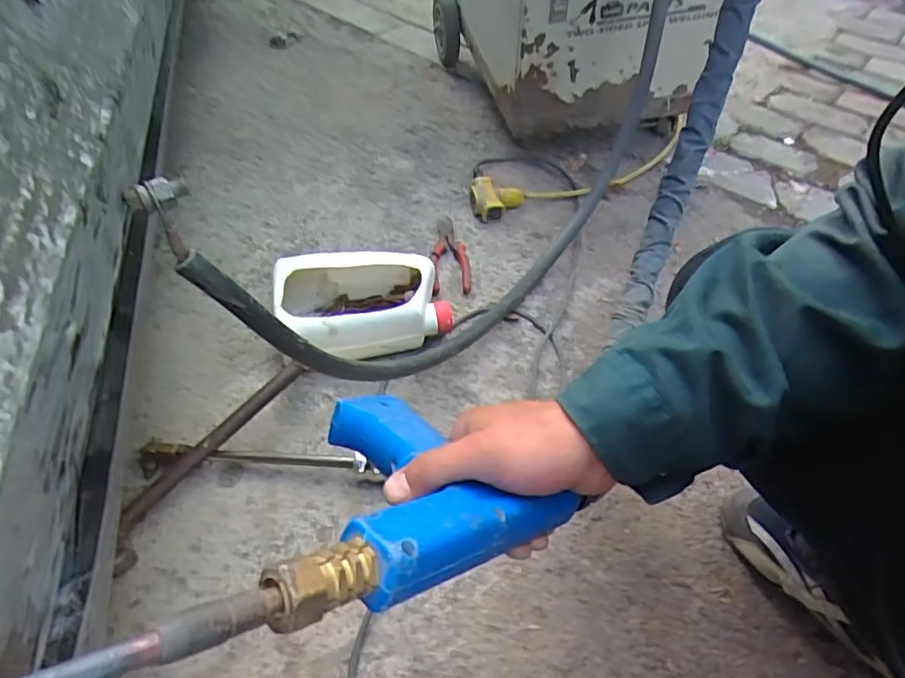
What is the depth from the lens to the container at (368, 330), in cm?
80.8
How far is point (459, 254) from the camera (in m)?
0.92
